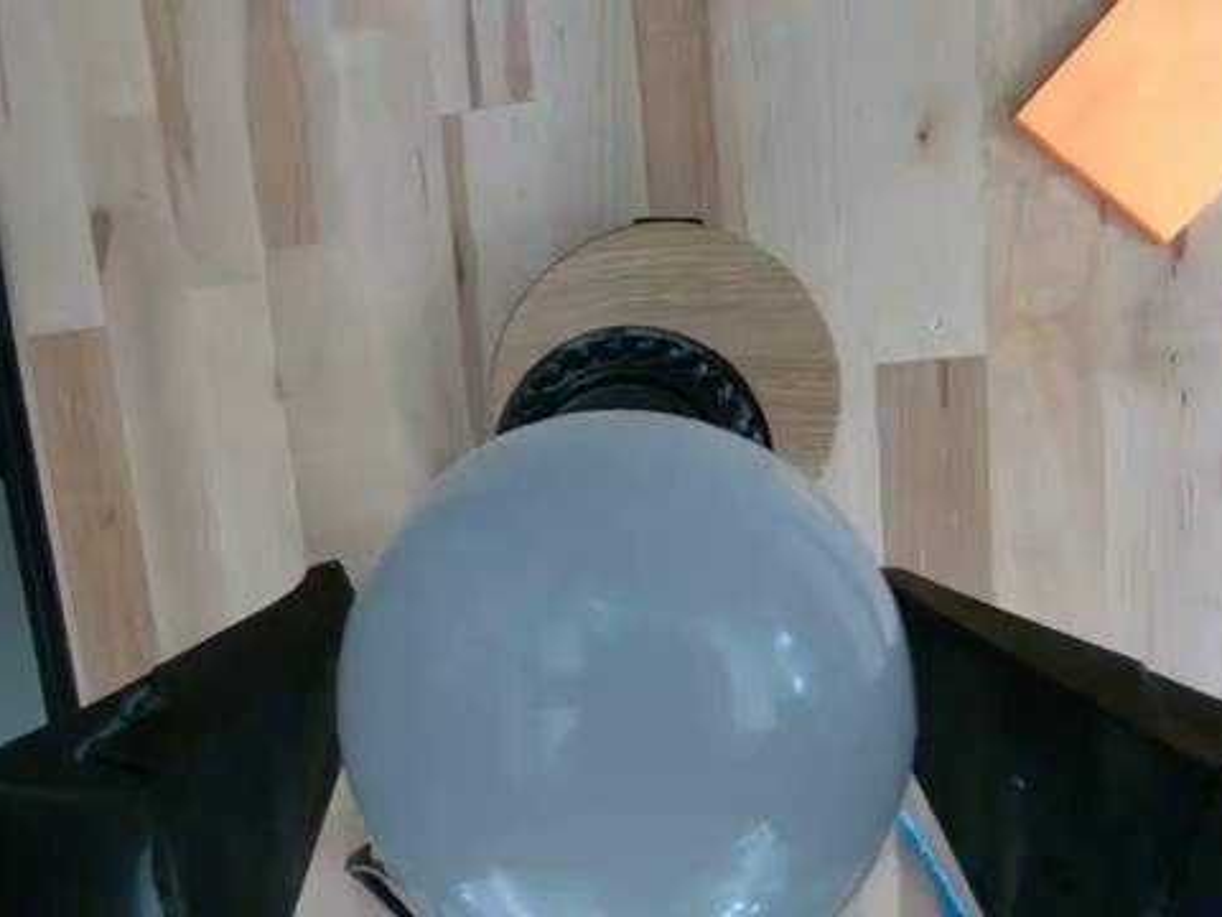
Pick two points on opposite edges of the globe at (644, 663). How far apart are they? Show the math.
True span ≈ 5.9 cm
Edge pixels: (342, 663), (907, 663)
Span in the image = 907 - 342 = 565 px
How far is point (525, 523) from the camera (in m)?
0.08
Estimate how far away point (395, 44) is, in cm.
35.6
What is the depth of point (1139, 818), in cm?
6.3
